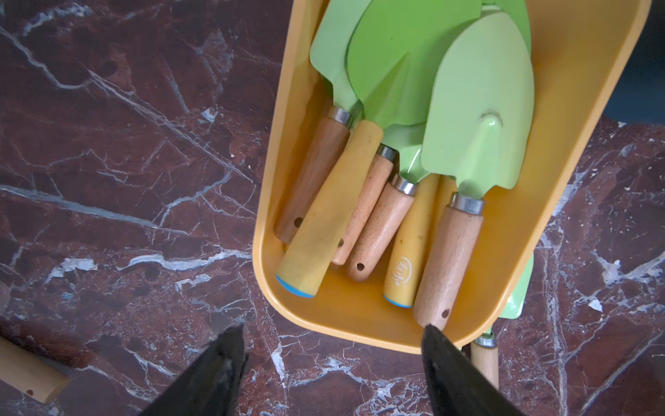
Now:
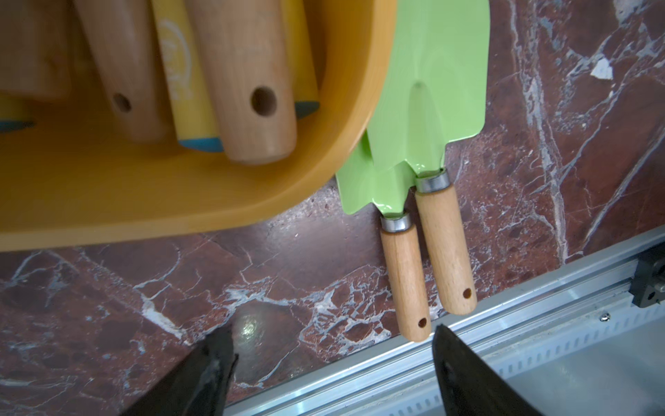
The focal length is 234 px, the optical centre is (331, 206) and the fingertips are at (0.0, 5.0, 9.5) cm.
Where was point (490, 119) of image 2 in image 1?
[524, 311]
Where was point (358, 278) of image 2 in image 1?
[414, 380]
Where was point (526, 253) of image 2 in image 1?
[535, 405]
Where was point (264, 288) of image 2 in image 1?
[352, 365]
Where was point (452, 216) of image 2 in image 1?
[493, 363]
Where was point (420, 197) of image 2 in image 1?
[476, 346]
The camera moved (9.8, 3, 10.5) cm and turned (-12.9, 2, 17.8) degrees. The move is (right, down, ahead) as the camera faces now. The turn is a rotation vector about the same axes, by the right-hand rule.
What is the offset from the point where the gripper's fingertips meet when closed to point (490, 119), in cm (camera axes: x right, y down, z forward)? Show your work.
In image 1: (524, 311)
Lens distortion: small, but non-square pixels can throw off triangulation
Depth by eye: about 13.8 cm
Right of the camera: about 9.4 cm
Down from the camera: about -4.8 cm
From the fingertips = (right, down, depth) - fingertips = (9.4, -4.8, 13.8) - (0.0, 5.0, 9.5) = (9.4, -9.8, 4.3) cm
Between the fingers? no
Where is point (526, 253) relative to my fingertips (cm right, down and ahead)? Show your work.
In image 1: (535, 405)
Lens distortion: small, but non-square pixels can throw off triangulation
Depth by eye: about 19.1 cm
Right of the camera: about 16.0 cm
Down from the camera: about 3.6 cm
From the fingertips = (right, down, depth) - fingertips = (16.0, 3.6, 19.1) - (0.0, 5.0, 9.5) = (16.0, -1.4, 9.6) cm
Between the fingers? no
